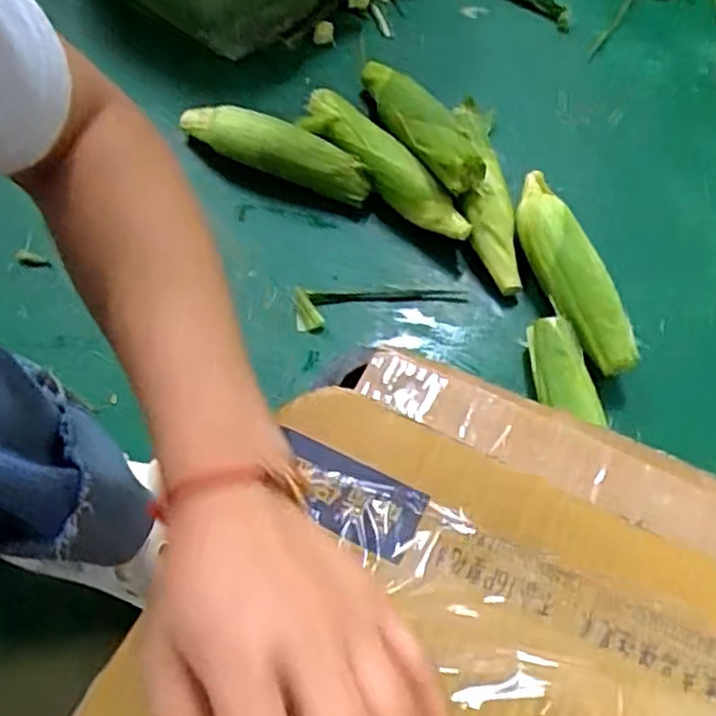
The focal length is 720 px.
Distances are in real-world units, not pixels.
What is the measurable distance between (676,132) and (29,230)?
30.13 inches

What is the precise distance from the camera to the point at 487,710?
0.300 m

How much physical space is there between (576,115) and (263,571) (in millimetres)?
798

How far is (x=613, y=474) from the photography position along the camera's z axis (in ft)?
1.190

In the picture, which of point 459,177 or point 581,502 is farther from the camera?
point 459,177

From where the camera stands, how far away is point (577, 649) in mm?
314

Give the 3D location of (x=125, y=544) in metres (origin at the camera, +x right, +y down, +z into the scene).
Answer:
(-0.144, 0.115, 0.446)

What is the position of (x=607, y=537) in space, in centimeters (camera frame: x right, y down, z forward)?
(11.5, 8.3, 33.4)

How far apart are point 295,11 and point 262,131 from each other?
0.690 ft

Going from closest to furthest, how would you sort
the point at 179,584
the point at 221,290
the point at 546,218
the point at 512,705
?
the point at 179,584 < the point at 512,705 < the point at 221,290 < the point at 546,218

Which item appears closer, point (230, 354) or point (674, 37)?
point (230, 354)

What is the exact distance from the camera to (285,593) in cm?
24.7

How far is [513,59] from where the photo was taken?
96.6 centimetres

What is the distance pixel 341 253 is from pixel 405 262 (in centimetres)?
7.1

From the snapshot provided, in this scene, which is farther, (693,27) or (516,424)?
(693,27)

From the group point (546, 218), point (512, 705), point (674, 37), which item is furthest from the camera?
point (674, 37)

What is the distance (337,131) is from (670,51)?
44.5cm

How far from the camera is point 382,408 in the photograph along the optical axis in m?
0.369

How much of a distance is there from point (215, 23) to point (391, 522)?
745 mm

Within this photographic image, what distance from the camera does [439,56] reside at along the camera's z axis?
3.268 ft

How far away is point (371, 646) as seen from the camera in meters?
0.250

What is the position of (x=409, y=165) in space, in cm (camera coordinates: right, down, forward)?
(5.5, -20.5, 77.1)

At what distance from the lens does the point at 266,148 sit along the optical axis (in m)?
0.813
